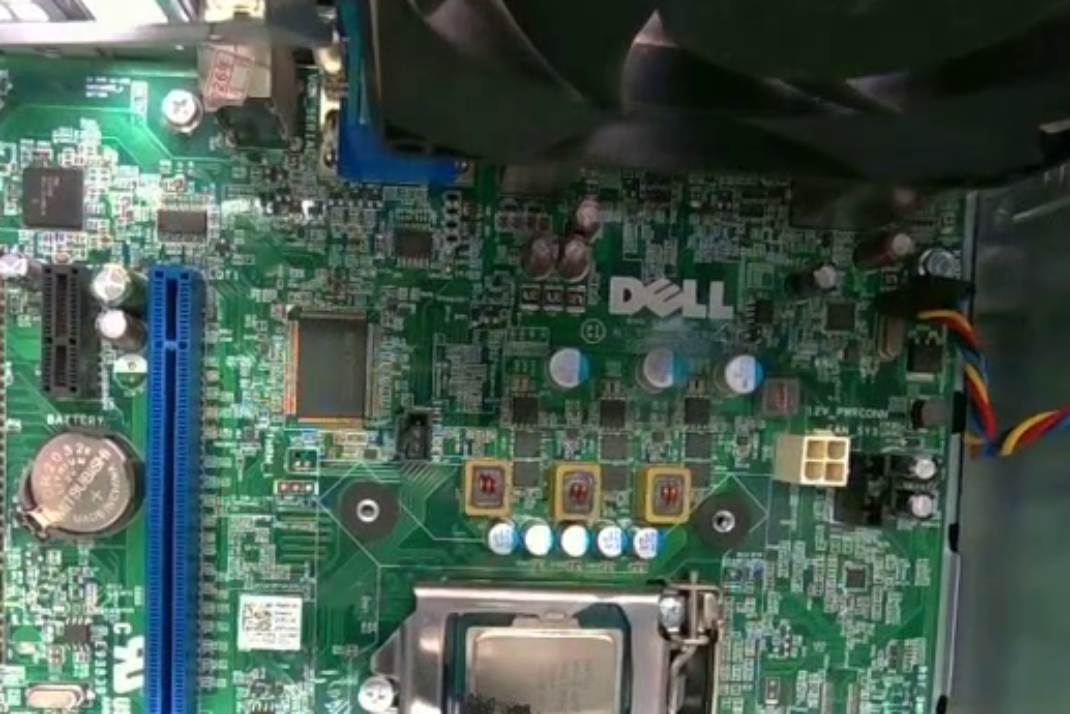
Suppose each object is pasted where the other one was. Is the cpu now to the right or left of the coin battery @ (77, 483)?
Options: left | right
-> left
In a photo editor, should I drag the coin battery @ (77, 483) left or right to bring it horizontally closer to the cpu?
Options: left | right
-> right
If the image is read out row by row starting from the top, is the coin battery @ (77, 483) reached after the cpu?
Options: yes | no
-> no
